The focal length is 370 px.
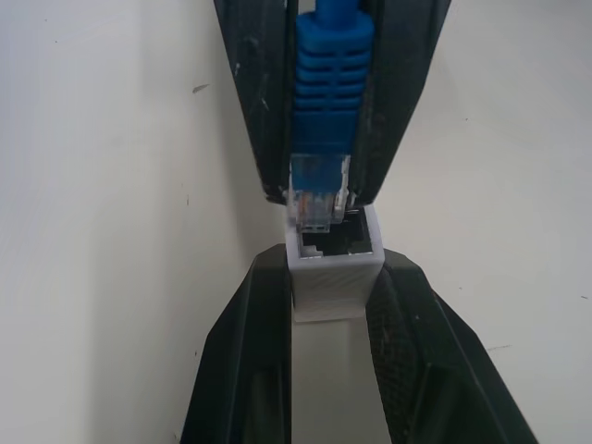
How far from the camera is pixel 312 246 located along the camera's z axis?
78 mm

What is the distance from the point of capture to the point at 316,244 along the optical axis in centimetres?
7.8

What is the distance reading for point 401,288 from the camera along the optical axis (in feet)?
0.23

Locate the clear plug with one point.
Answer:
(320, 190)

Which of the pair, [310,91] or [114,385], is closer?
[310,91]

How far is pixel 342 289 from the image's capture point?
8.5 centimetres

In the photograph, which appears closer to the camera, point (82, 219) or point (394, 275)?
point (394, 275)

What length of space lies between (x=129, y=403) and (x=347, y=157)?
0.08m

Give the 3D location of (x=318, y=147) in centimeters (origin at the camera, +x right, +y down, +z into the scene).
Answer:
(0.4, -1.3, 6.3)

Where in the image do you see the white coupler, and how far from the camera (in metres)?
(333,263), 0.075 metres

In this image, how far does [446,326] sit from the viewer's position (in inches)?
2.57

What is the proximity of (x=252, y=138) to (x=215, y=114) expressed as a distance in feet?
0.24

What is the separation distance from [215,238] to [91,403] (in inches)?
2.13

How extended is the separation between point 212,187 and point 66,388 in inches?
2.70

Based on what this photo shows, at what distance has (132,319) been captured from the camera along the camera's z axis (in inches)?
4.00

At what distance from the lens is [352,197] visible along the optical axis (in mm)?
68

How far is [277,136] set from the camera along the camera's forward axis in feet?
0.20

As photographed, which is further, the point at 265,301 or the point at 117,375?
the point at 117,375

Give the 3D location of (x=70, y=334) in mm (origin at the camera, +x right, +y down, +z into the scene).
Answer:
(-63, 31, 100)
